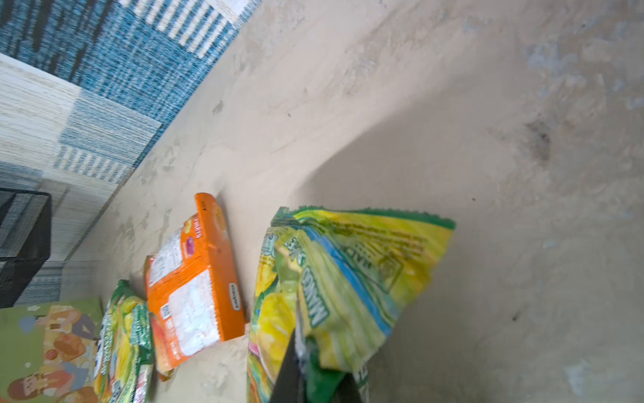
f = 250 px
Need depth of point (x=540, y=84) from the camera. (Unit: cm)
13.3 centimetres
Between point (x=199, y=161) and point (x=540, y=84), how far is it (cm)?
33.0 centimetres
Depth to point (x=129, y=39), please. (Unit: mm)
321 millimetres
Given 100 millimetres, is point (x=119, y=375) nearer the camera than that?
No
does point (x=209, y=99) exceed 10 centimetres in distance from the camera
Yes
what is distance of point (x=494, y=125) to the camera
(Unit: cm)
14.2 centimetres
